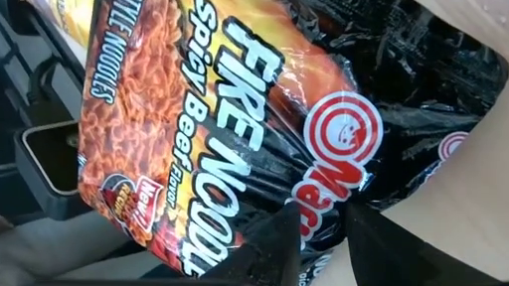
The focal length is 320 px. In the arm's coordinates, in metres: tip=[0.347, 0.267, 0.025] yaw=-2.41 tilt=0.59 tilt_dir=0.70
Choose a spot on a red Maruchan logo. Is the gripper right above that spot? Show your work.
Red Maruchan logo: at (342, 138)
Spot straight below the gripper: (322, 213)
Offset right in the picture ≈ 0.006 m
Offset up in the picture ≈ 0.028 m
Picture right, in the arm's axes = (cos(yaw), sin(yaw)) = (cos(-2.41), sin(-2.41)) = (-0.744, -0.668)
Picture up, in the arm's axes = (-sin(yaw), cos(yaw)) = (0.668, -0.744)
Move = offset right * picture right + offset up * picture up = 0.006 * (-0.744, -0.668) + 0.028 * (0.668, -0.744) = (0.014, -0.025) m
New position = tip + move = (0.347, 0.267) + (0.014, -0.025) = (0.361, 0.242) m
Distance to move = sqrt(0.014^2 + (-0.025)^2) = 0.029 m
Lined up (within 0.02 m)? 0.029 >= 0.02, so no
